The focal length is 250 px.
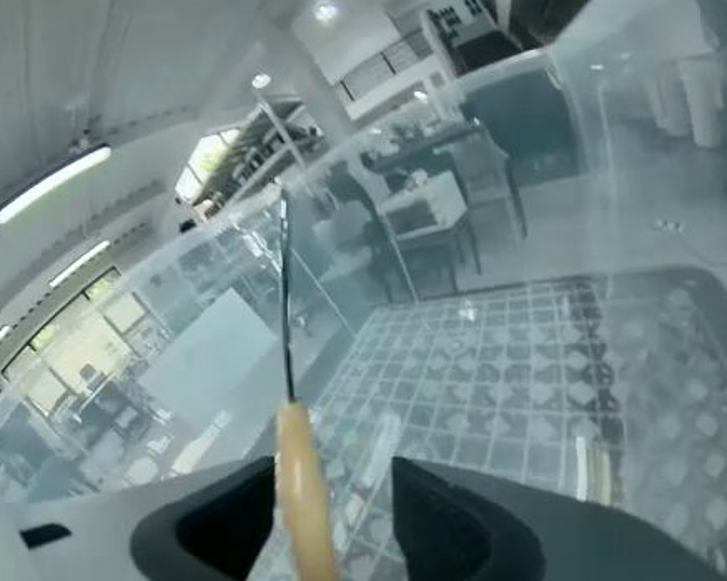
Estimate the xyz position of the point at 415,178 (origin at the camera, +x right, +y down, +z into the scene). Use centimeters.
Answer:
(7.7, -16.6, 36.9)

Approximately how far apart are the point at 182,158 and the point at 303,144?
8.464 feet

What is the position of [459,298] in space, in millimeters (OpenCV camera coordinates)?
(174, 12, 446)

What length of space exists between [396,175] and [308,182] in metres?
0.155

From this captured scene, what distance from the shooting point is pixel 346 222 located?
0.453 metres

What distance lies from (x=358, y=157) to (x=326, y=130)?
222.8 cm

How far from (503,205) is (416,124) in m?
0.160

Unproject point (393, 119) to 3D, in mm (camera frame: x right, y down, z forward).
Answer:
(45, -238, 328)

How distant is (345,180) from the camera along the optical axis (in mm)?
409

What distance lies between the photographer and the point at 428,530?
57 mm

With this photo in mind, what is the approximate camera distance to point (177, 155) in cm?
316.9

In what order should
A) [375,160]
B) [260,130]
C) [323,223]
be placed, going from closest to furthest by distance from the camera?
[375,160], [323,223], [260,130]

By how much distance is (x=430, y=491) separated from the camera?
0.059 metres

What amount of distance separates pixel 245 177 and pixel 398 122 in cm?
262.4

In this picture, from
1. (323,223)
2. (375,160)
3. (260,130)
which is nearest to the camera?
(375,160)

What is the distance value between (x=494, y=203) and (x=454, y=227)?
6.8cm

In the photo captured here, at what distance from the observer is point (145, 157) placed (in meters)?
2.620

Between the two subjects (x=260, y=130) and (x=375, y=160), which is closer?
(x=375, y=160)

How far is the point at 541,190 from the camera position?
0.991ft

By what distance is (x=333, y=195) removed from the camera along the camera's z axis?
0.431 meters

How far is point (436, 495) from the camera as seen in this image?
0.187ft
